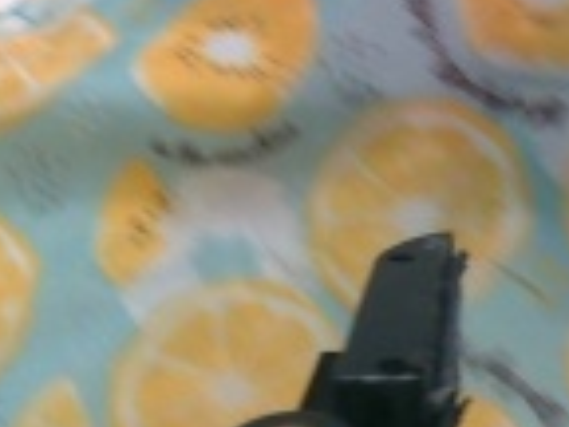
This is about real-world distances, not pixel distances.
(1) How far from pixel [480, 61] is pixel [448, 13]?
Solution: 0.014m.
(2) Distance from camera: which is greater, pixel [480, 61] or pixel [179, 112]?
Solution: Pixel [179, 112].
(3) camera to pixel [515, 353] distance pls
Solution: 0.182m.
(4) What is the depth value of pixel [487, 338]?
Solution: 0.185m.
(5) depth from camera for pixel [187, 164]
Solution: 0.222m.
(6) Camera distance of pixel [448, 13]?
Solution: 0.200m.
